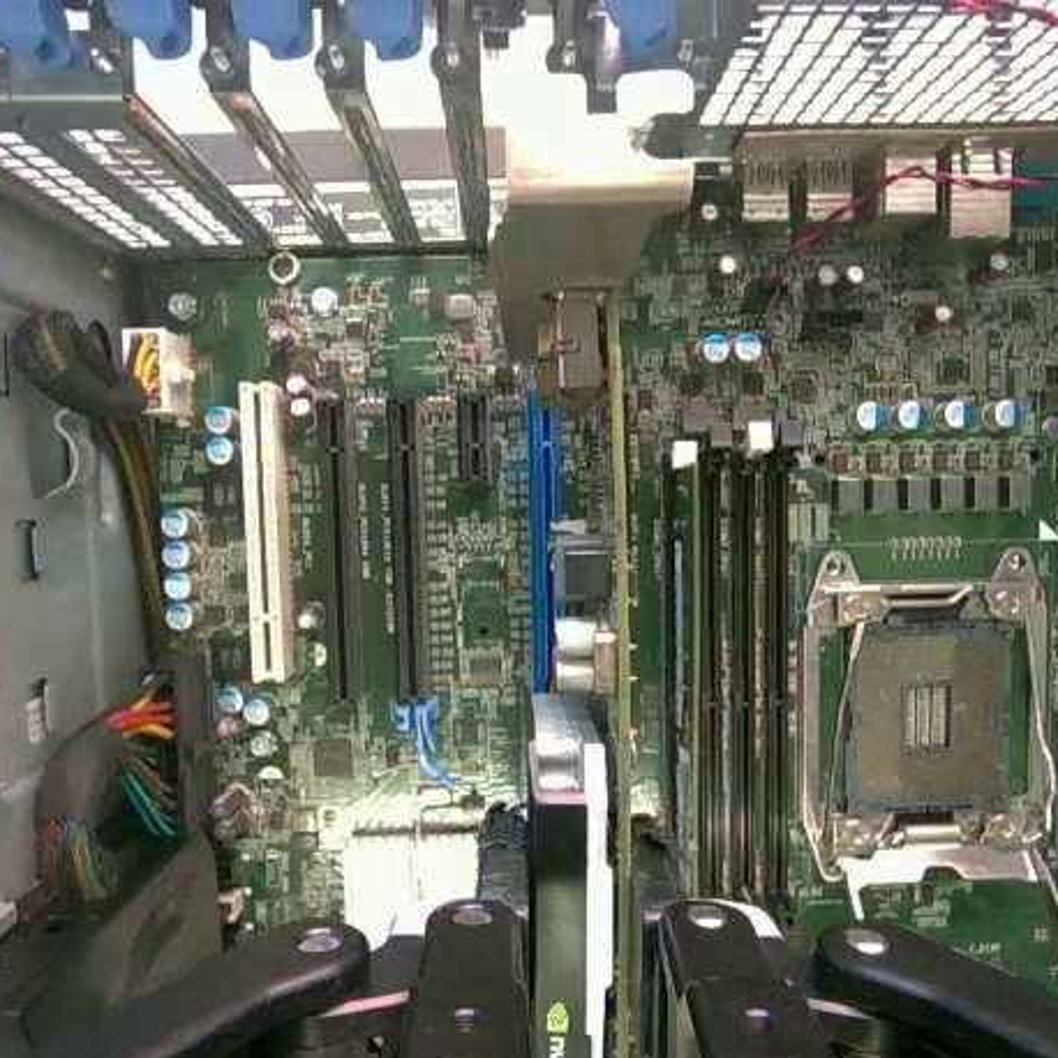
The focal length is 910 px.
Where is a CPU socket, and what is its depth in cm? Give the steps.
Location: (922, 721)
Endpoints: (919, 583), (932, 867)
Size in pixels = √((932 − 919)² + (867 − 583)²) = 284 px
Real size ≈ 8.6 cm
Depth = focal length × real size ÷ size in pixels = 910 × 8.6 ÷ 284 = 27.6 cm
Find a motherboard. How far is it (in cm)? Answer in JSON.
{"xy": [890, 472], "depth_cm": 27.3}
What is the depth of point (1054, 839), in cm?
28.4
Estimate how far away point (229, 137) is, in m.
0.181
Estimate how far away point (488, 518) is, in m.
0.273
